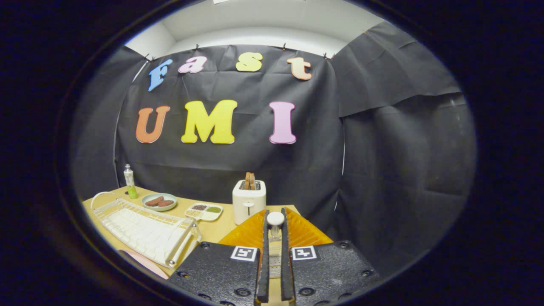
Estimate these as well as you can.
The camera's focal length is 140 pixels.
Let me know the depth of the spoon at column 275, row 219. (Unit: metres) 0.113
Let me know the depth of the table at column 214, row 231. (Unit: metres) 0.387
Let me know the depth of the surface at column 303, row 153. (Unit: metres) 0.849
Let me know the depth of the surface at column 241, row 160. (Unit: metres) 0.776
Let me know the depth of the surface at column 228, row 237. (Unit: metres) 0.084
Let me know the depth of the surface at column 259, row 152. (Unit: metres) 0.792
